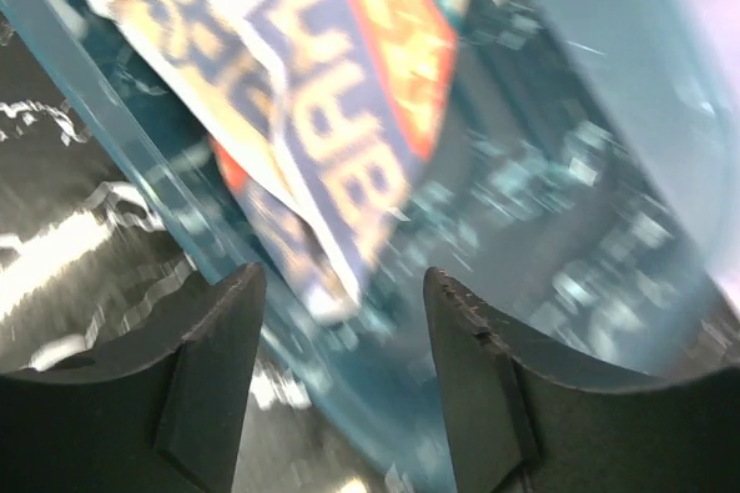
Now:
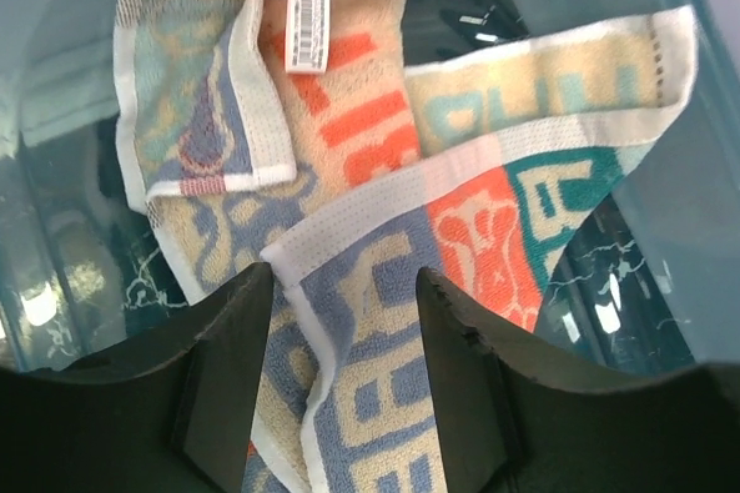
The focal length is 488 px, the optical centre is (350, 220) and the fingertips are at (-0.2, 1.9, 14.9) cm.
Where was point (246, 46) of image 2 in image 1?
out of view
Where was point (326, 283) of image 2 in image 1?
[265, 19]
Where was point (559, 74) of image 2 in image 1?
out of view
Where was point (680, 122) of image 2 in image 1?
out of view
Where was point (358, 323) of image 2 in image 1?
[297, 51]
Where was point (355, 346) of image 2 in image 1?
[298, 71]
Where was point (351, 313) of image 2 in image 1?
[289, 42]
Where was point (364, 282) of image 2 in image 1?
[295, 19]
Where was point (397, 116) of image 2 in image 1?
out of view
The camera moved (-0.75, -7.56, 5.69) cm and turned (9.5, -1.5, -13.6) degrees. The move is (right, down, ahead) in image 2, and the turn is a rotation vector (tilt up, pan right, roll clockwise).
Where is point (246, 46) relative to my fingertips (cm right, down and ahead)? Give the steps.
Match in image 1: out of view, so can't triangulate
Depth by eye ≈ 16.4 cm
Right of the camera = (x − centre x) × depth / focal length = (246 − 350) × 16.4 / 488 = -3.5 cm
Down from the camera = (y − centre y) × depth / focal length = (46 − 220) × 16.4 / 488 = -5.8 cm
From the fingertips = (right, down, depth) − fingertips = (-3.5, -5.8, 16.4) − (-0.2, 1.9, 14.9) = (-3.3, -7.7, 1.5) cm
Between the fingers? no
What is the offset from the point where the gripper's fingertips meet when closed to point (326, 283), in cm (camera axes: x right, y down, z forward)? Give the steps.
Match in image 1: (265, 19)
Lens distortion: small
With the camera's turn undone = (265, 19) rotated by (-9.5, 1.5, 13.6) degrees = (320, 96)
Shift in y = 96 − 283 = -187 px
Pixels from centre = 96 − 220 = -124 px
Depth = (focal length × move down − pixels from centre × move ahead) / shift = (488 × (-7.56) − (-124) × 5.69) / (-187) = (-3689.28 − (-705.56)) / (-187) = -2983.72 / (-187) = 16.0 cm
Right of the camera = (x − centre x) × depth / focal length = (326 − 350) × 16.0 / 488 = -0.8 cm
Down from the camera = (y − centre y) × depth / focal length = (283 − 220) × 16.0 / 488 = 2.1 cm
From the fingertips = (right, down, depth) − fingertips = (-0.8, 2.1, 16.0) − (-0.2, 1.9, 14.9) = (-0.6, 0.2, 1.1) cm
Between the fingers? maybe
